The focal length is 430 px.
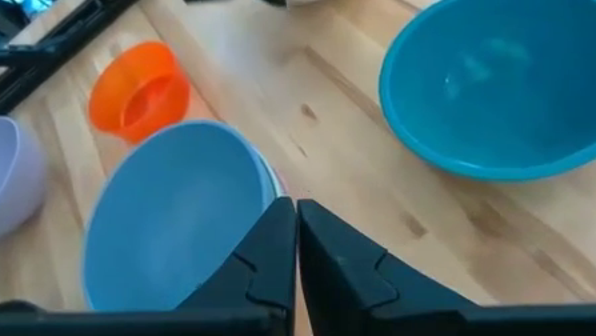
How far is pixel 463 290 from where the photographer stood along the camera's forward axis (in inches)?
11.66

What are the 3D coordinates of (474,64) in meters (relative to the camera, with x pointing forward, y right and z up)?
(0.342, 0.135, 0.080)

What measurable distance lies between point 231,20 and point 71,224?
0.971ft

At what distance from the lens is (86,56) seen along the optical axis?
0.603 metres

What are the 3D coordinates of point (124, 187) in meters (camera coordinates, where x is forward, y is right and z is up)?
(0.304, -0.124, -0.014)

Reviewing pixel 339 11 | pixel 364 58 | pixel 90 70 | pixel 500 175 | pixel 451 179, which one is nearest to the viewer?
pixel 500 175

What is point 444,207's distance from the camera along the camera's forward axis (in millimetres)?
323

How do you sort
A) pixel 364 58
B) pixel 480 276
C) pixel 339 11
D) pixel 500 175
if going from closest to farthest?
pixel 500 175
pixel 480 276
pixel 364 58
pixel 339 11

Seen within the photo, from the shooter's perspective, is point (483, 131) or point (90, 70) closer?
point (483, 131)

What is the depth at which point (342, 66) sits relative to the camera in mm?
415

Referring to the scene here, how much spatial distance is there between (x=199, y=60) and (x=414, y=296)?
478 millimetres

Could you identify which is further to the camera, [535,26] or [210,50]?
[210,50]

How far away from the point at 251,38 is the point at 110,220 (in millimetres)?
271

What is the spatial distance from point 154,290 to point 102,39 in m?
0.459

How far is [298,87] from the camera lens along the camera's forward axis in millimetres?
424

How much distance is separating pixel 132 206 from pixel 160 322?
0.294 m

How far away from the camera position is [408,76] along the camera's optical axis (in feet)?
1.059

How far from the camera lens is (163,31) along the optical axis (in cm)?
55.6

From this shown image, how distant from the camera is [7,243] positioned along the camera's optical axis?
0.488 meters

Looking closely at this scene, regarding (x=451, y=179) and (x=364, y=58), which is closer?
(x=451, y=179)

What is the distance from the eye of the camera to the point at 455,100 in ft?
1.136

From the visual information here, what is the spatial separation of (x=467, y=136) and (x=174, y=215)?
0.225 meters

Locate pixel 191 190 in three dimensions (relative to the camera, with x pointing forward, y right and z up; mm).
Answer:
(308, -77, -16)
